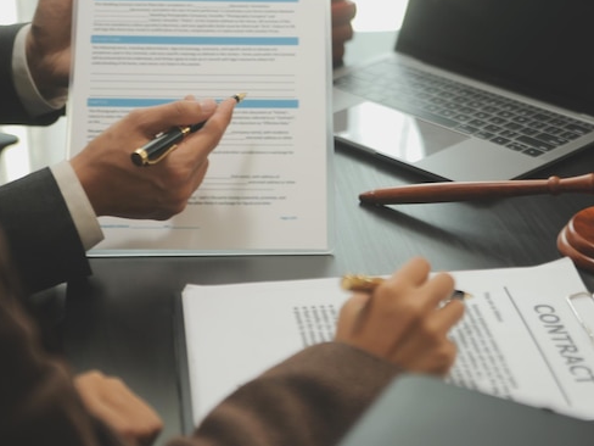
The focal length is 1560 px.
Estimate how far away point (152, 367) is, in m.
1.001
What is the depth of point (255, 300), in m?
1.053
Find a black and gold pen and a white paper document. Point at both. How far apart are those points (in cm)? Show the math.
Black and gold pen: pixel (376, 280), depth: about 101.5 cm
White paper document: pixel (492, 339), depth: about 99.8 cm
Offset across the image: about 8.2 cm
Depth offset = 101.5 - 99.8 = 1.7 cm
Distance = sqrt(offset across the image^2 + depth offset^2) = sqrt(8.2^2 + 1.7^2) = 8.4 cm
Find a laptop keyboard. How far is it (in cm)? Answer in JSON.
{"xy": [464, 107], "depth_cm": 135.9}
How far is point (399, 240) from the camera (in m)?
1.149
